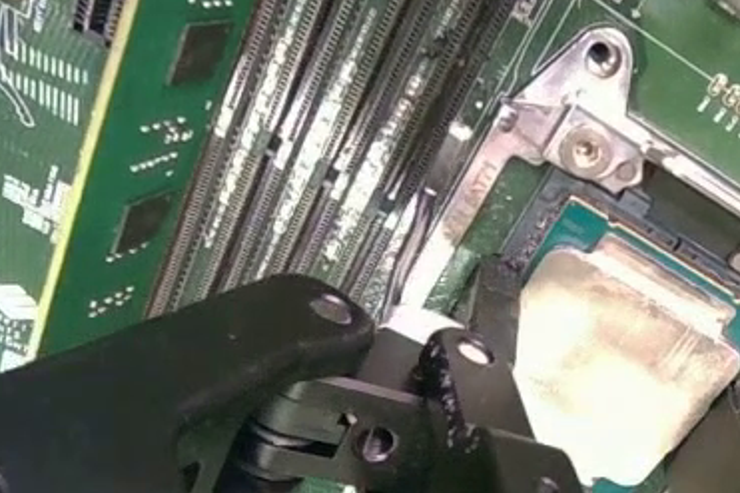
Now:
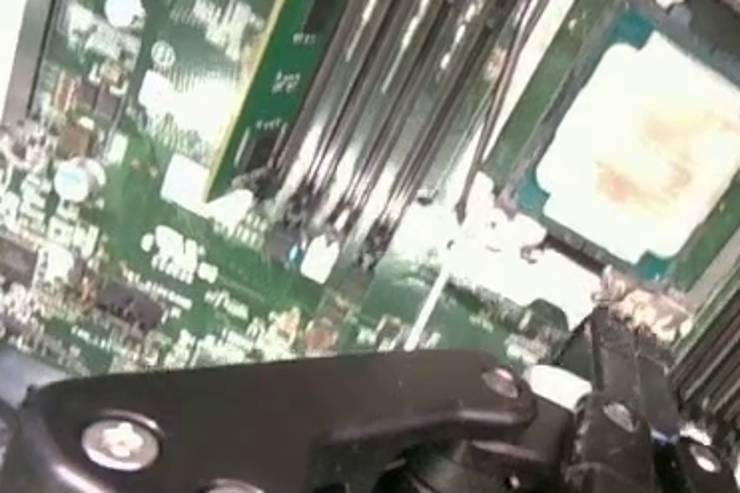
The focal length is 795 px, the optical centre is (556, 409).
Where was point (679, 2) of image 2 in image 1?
[631, 187]
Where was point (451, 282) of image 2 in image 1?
hidden
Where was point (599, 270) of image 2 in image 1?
hidden
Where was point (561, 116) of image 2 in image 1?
hidden
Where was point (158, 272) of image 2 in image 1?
hidden
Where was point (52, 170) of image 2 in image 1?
out of view
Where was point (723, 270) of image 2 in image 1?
hidden
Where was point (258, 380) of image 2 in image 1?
on the gripper
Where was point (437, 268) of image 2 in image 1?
hidden
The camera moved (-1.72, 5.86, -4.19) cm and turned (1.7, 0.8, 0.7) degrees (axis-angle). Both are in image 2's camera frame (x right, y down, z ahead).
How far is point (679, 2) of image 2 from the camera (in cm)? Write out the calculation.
Match in image 1: (631, 187)
Lens distortion: small
Without the rotation = (631, 187) rotated by (-1.7, -0.8, -0.7) degrees = (617, 212)
Disparity in y = 212 - 2 = 210 px
Pixels from centre = 212 - 409 = -197 px
Depth = (focal length · move down - pixels from centre · move ahead) / disparity = (795 · 5.86 - (-197) · (-4.19)) / 210 = (4658.7 - 825.43) / 210 = 3833.27 / 210 = 18.3 cm
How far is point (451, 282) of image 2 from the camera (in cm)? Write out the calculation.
Match in image 1: hidden, so can't triangulate
Depth ≈ 21.9 cm
